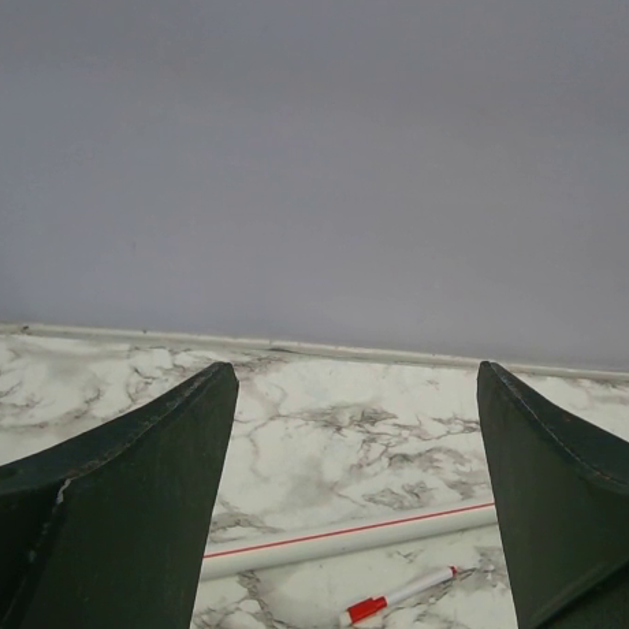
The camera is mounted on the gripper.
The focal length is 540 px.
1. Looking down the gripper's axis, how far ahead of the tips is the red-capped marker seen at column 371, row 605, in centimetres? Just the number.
1.4
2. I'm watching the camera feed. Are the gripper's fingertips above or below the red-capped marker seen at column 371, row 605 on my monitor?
above
